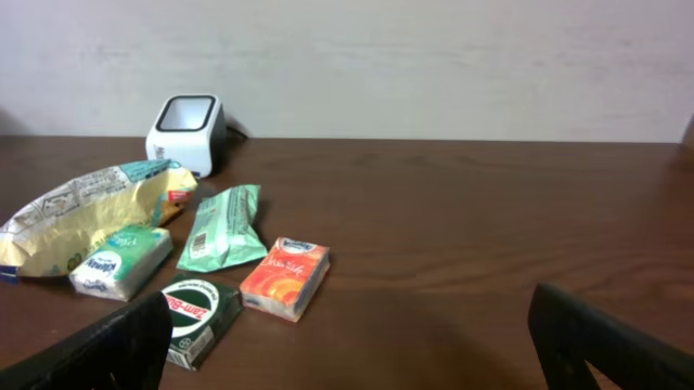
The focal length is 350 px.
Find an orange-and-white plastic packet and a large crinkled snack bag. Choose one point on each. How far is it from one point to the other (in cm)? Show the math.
Orange-and-white plastic packet: at (280, 285), depth ~ 28.4 cm
Large crinkled snack bag: at (131, 194), depth ~ 35.5 cm
Gap across the image ~ 18.0 cm
Depth gap = 35.5 - 28.4 = 7.1 cm
Straight-line distance = sqrt(gap across the image**2 + depth gap**2) = sqrt(18.0**2 + 7.1**2) = 19.3 cm
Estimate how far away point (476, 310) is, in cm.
29.5
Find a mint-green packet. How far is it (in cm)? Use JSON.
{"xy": [225, 245], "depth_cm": 32.7}
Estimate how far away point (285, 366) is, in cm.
25.4
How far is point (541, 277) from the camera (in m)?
0.33
